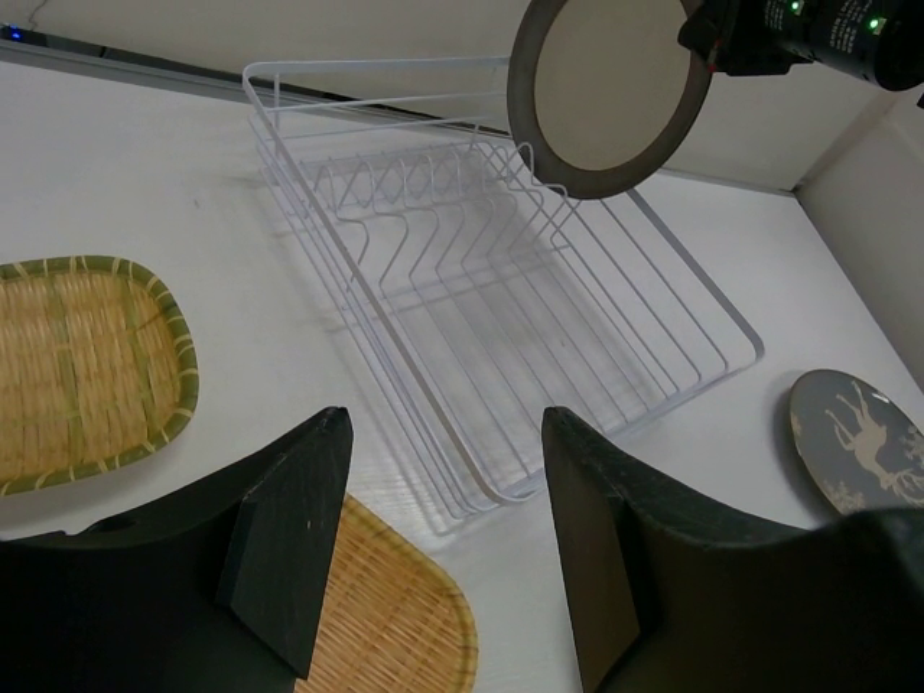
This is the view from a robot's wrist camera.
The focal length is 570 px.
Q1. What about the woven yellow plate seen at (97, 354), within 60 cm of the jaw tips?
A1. Yes

